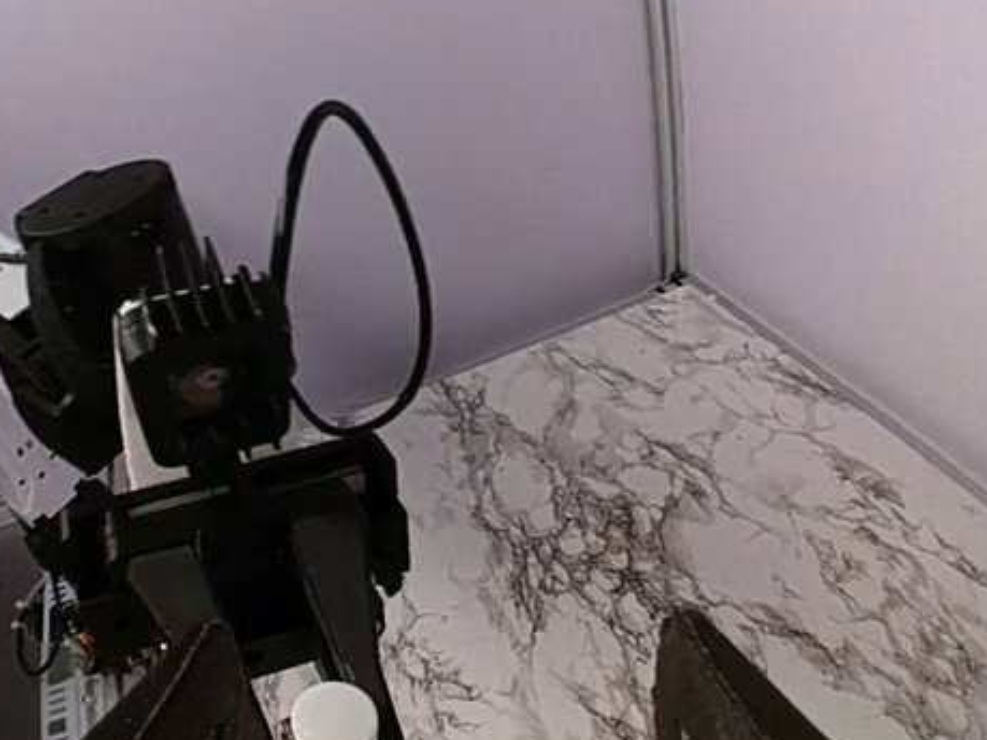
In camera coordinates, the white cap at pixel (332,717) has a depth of 11.7 cm.
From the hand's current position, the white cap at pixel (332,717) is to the left.
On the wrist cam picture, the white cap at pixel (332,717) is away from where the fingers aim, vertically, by 3.4 cm down.
